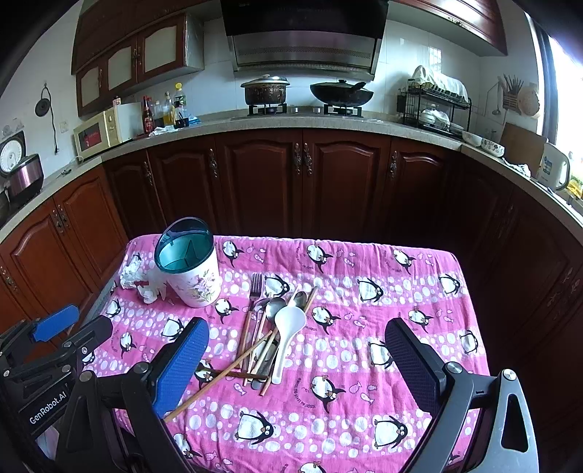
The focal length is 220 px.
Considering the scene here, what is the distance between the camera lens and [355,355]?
0.337m

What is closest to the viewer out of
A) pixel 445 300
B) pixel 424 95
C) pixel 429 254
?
pixel 445 300

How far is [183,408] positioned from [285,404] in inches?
6.18

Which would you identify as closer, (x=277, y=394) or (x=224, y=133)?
(x=277, y=394)

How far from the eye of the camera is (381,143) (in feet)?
2.822

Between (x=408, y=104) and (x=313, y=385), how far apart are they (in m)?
1.595

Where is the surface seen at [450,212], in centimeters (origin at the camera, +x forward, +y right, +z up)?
(95.1, 81.9, 24.1)

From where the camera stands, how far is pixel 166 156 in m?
0.919

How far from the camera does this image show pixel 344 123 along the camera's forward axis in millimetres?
805

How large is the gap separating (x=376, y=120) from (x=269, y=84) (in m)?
0.545

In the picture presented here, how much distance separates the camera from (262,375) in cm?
30.9

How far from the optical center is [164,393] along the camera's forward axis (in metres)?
0.064

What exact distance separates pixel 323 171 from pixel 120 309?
0.939 m

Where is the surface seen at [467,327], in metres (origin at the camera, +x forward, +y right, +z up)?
(0.335, 0.347, -0.138)

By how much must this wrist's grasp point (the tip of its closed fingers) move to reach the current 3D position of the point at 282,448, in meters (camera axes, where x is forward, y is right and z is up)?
(0.092, -0.017, -0.217)

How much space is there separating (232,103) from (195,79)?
0.357m

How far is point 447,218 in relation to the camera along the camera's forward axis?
0.985 metres

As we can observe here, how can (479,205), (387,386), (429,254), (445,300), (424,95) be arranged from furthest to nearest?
(424,95) > (479,205) > (429,254) > (445,300) > (387,386)

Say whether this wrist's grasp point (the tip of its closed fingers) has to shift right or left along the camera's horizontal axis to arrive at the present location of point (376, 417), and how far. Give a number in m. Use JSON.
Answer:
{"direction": "right", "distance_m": 0.119}

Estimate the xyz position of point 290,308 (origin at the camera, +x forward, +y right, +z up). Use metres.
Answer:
(0.400, -0.006, -0.090)

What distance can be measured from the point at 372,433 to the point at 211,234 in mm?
420

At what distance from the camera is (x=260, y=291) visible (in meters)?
0.455

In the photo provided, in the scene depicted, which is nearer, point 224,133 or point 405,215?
point 224,133

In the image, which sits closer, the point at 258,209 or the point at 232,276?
the point at 232,276

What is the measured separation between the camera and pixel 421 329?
35.9cm

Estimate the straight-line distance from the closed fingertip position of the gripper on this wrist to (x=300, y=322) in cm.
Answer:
26.5

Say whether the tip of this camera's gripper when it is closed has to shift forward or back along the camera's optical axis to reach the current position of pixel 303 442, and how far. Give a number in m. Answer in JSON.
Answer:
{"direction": "forward", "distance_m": 0.099}
